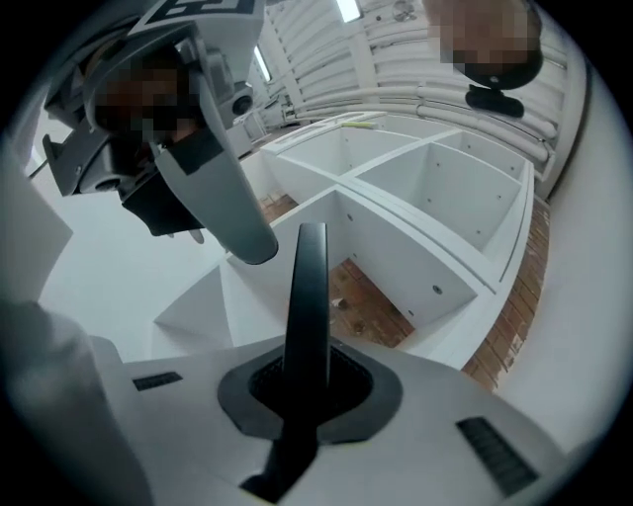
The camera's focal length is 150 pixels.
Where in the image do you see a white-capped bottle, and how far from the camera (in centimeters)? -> I can't find the white-capped bottle in this picture.
camera to the spot at pixel 393,194 distance pls -> I'd say 33.9 centimetres.
Estimate the true distance between the shelf at 435,187 and the spot at pixel 422,303. -> 37.1 centimetres
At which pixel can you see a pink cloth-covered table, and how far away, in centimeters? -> I can't see the pink cloth-covered table here.
How far is the spot at pixel 318,167 from the spot at pixel 235,302? -> Roughly 62.9 centimetres.
